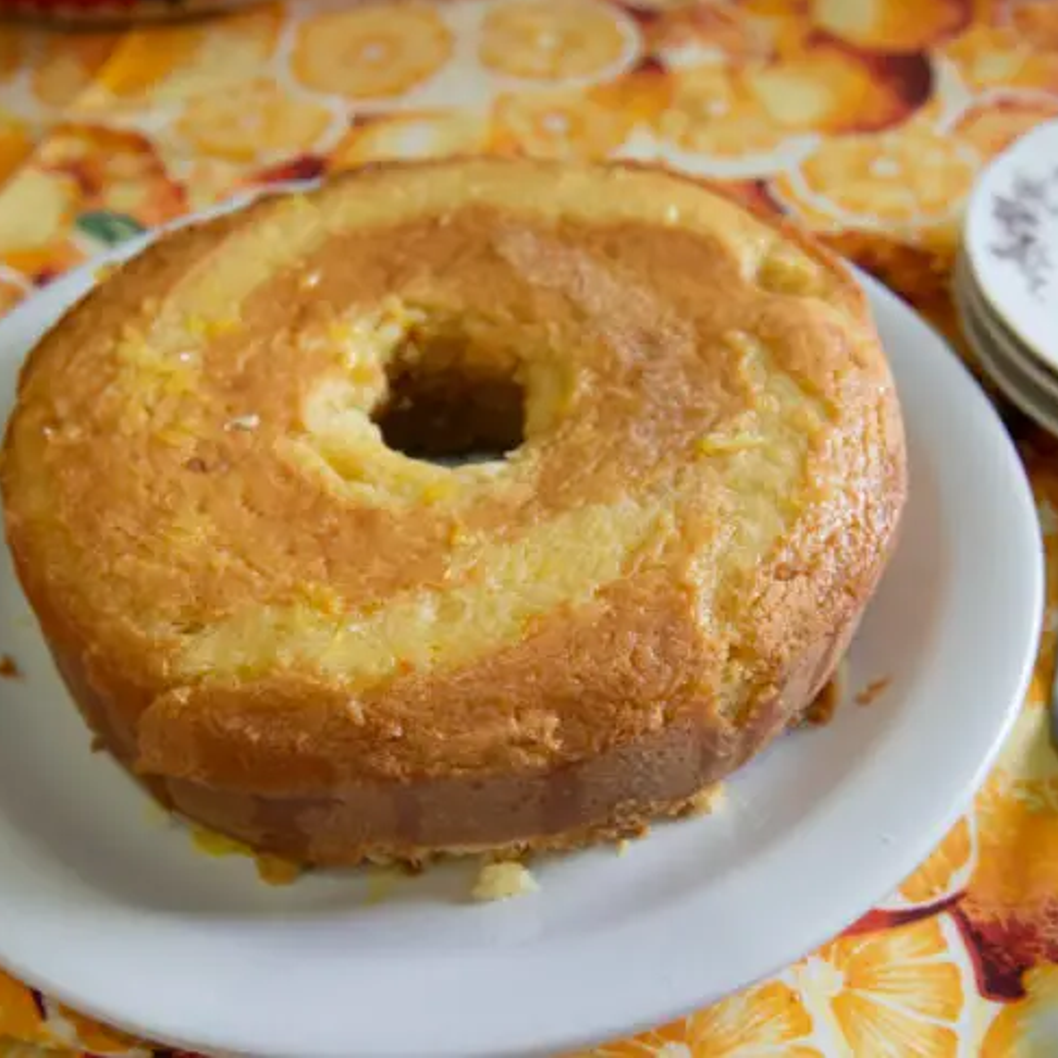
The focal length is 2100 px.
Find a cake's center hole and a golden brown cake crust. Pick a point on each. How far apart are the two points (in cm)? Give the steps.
Cake's center hole: pixel (451, 399), depth ≈ 56.7 cm
Golden brown cake crust: pixel (456, 577), depth ≈ 48.0 cm
Gap in the image plane ≈ 4.6 cm
Depth gap = 56.7 - 48.0 = 8.7 cm
Straight-line distance = √(gap in the image plane² + depth gap²) = √(4.6² + 8.7²) = 9.8 cm
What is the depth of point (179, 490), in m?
0.501
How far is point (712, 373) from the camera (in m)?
0.523
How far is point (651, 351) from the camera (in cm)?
53.0
